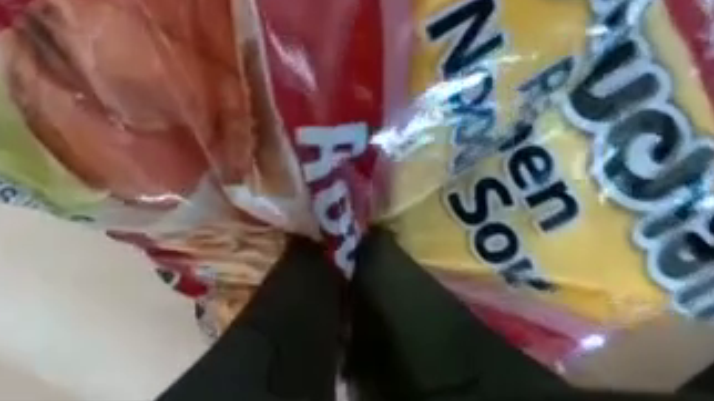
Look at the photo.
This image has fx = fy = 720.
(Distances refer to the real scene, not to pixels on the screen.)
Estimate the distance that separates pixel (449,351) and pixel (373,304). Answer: 1.3 cm
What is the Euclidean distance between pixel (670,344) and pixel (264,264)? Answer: 11.1 cm
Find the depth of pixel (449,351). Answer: 7.1 cm
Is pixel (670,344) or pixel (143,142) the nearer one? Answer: pixel (143,142)
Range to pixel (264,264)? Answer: 10.6 cm
